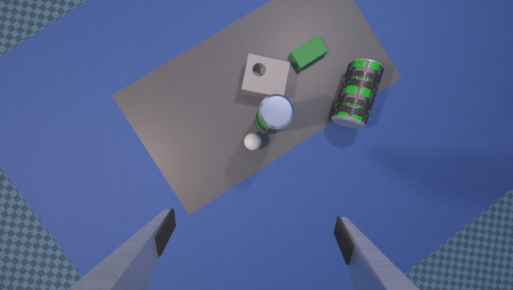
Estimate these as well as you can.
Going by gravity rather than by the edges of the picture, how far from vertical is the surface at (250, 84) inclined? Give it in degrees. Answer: 90 degrees
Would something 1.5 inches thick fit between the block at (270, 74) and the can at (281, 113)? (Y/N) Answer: N
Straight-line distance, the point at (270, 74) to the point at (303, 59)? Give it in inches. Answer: 3.1 inches
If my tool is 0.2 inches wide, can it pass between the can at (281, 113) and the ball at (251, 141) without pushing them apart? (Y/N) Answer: Y
